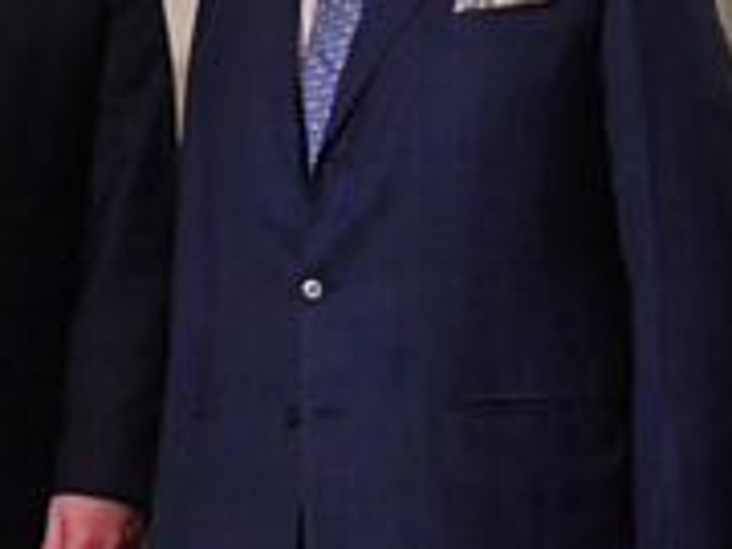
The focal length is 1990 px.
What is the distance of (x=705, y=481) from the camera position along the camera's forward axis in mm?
1538

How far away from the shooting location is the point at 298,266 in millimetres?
1657

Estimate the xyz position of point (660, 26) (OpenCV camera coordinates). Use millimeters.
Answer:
(240, -203, 1642)

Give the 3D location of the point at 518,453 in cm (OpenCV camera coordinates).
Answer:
(12, 14, 157)

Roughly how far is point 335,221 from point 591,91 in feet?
0.78

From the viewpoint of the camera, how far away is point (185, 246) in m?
1.82

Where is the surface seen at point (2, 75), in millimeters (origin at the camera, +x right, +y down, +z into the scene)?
(-334, -182, 1801)

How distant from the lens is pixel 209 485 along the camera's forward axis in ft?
5.52

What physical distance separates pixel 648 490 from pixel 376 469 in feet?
0.69

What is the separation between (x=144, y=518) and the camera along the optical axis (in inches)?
70.8

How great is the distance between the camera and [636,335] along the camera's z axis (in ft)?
5.24

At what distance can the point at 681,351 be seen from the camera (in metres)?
1.56

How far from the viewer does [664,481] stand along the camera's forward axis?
5.04ft

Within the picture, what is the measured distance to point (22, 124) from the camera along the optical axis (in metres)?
1.81

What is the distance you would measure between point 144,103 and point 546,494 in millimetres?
583
